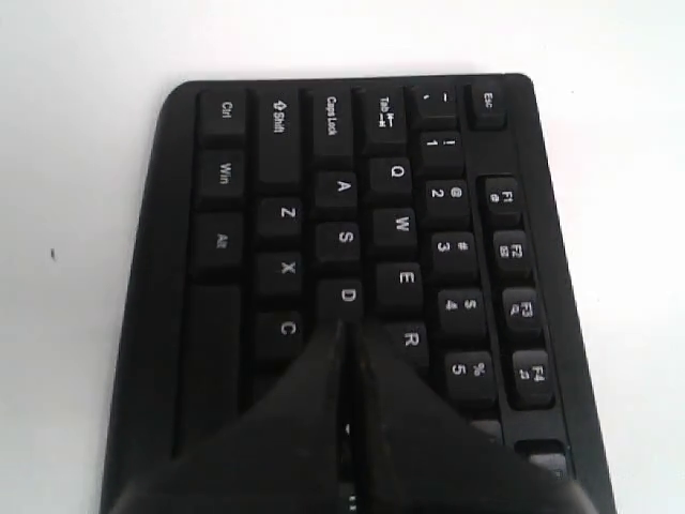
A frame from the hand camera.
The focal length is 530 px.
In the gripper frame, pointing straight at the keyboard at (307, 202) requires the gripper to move up.
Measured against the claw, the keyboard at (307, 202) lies left.
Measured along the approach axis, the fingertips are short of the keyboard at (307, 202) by 7.0 cm.
